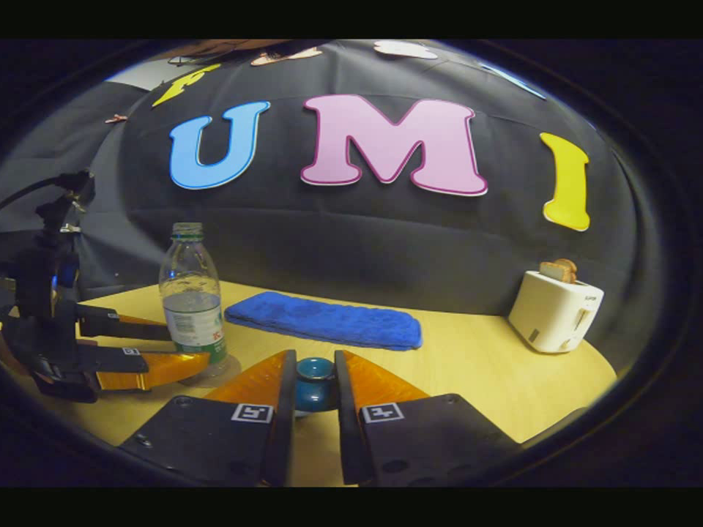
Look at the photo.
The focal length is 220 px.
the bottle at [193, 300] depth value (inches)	6
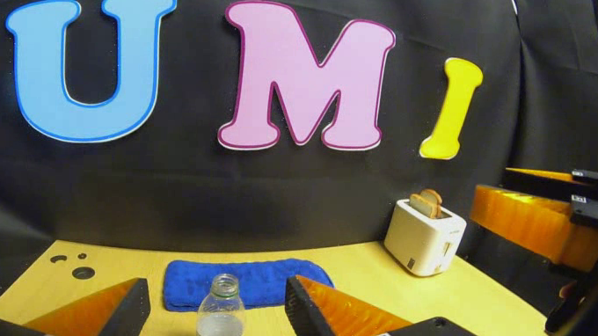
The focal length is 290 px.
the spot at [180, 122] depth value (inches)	14
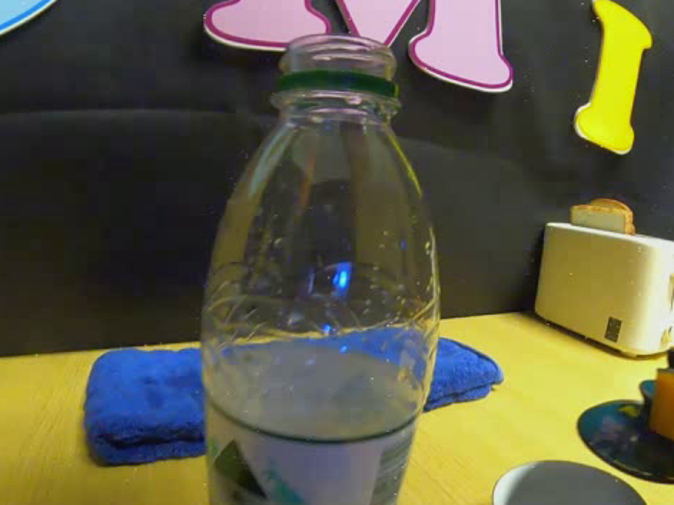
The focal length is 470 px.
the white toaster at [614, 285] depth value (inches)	19
